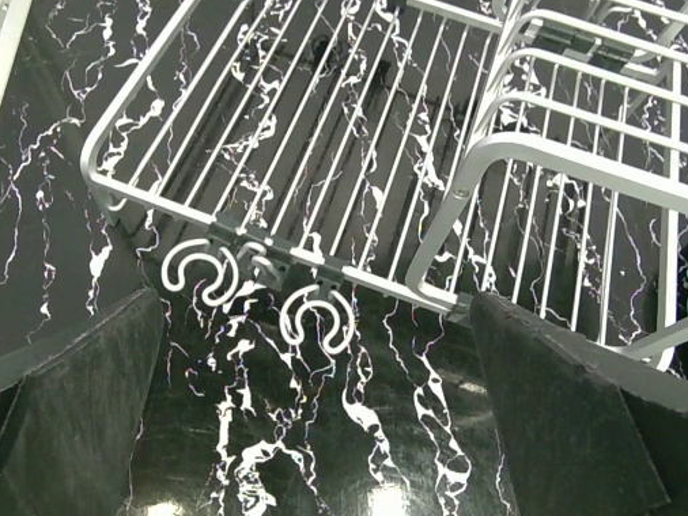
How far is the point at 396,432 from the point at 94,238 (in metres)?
0.285

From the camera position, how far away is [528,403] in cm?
11.3

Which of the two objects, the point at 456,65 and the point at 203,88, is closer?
the point at 203,88

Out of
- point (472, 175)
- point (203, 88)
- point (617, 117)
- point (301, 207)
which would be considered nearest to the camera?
point (472, 175)

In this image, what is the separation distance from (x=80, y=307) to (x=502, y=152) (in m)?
0.335

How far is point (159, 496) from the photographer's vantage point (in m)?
0.359

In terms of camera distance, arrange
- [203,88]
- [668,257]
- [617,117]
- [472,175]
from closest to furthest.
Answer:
[472,175], [668,257], [203,88], [617,117]

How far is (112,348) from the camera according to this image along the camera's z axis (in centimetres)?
11.1

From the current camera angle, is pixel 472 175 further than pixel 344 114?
No

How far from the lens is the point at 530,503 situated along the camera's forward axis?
0.369 feet

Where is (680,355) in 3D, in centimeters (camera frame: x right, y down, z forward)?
(28.0, 8.1, 45.0)

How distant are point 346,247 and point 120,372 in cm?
34.4

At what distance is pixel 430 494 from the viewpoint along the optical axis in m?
0.382

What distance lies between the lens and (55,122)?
46.8 centimetres

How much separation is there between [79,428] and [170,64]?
1.598 feet

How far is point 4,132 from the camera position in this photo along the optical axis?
45.8 cm

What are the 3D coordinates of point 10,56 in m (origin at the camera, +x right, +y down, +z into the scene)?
(-0.328, -0.198, 0.498)

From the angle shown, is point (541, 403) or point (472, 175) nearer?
point (541, 403)

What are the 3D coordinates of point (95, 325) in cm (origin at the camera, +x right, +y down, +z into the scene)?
(-5.3, 1.4, 11.1)

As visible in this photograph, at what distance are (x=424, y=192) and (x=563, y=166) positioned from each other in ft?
0.895

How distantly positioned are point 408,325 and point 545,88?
312mm

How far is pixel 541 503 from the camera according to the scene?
0.351 ft

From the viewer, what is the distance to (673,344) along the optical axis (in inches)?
12.19
